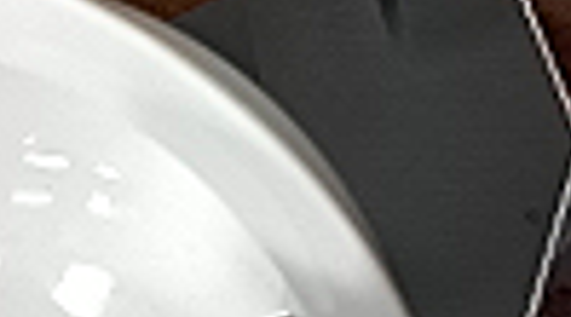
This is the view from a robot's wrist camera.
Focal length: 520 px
please estimate depth for the white bowl @ (37, 193)
A) 153 mm
B) 214 mm
C) 109 mm
A) 153 mm
Depth to the spot at pixel (545, 152), please.
A) 177 mm
B) 82 mm
C) 385 mm
C) 385 mm
Judging from the image, how far is the white bowl @ (37, 193) from the spot at pixel (545, 152)?
A) 547 mm
B) 347 mm
B) 347 mm
